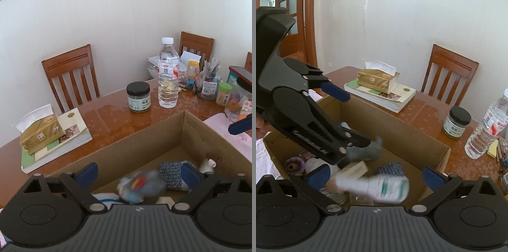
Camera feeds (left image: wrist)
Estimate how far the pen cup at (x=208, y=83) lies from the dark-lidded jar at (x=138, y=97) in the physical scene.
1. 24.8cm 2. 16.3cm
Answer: 1
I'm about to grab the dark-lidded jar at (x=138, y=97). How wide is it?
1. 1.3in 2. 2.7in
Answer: 2
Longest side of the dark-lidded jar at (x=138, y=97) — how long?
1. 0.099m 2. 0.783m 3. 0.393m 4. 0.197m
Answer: 1
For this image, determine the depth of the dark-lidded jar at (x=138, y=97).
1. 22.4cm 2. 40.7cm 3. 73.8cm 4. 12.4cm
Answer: 2
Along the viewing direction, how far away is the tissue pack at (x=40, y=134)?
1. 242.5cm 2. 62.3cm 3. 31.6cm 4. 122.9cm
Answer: 3
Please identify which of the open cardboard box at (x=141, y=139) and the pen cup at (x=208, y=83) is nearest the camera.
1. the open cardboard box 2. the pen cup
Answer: 1
